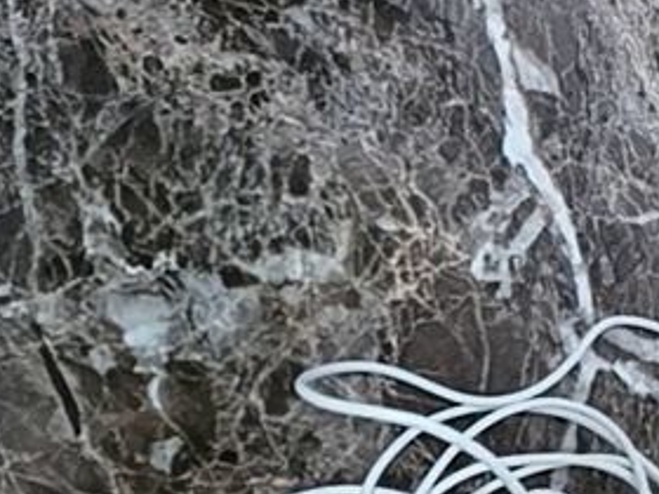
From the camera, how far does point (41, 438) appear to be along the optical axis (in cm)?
13.4

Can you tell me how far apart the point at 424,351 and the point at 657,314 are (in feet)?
0.19

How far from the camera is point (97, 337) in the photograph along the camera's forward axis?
5.46 inches

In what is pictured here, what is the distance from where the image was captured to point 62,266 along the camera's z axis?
139 millimetres

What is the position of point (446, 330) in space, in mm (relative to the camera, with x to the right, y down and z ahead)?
(23, 16, 155)

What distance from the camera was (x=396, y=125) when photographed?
158 mm

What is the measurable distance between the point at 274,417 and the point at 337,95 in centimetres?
6.2

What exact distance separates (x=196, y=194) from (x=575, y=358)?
8.0cm

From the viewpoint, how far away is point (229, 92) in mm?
150

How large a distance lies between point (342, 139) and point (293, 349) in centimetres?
4.1

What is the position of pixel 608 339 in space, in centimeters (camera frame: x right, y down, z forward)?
(6.0, 1.9, 16.5)

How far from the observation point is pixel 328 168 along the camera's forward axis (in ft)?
0.50

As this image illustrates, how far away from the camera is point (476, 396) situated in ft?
0.50

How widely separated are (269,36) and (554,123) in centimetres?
6.3

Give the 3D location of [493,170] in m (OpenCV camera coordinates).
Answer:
(0.033, -0.015, 0.162)

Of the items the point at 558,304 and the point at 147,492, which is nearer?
the point at 147,492

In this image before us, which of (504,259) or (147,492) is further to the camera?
(504,259)

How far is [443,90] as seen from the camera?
0.16 meters

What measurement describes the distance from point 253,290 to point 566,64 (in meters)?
0.09

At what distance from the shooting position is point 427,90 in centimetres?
16.1

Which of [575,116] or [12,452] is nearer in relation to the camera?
[12,452]
